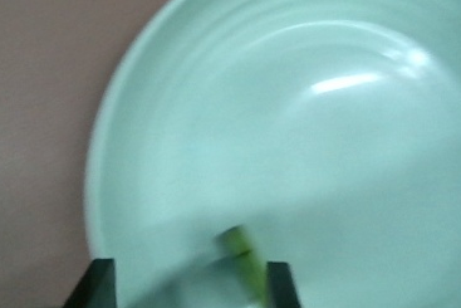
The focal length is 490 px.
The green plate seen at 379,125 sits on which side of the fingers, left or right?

Right

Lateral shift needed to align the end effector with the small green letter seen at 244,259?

0.020 m right

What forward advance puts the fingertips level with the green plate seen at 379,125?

About 0.049 m

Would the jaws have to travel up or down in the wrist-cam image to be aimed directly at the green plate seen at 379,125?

Up

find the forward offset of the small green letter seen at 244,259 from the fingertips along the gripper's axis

About 0.033 m

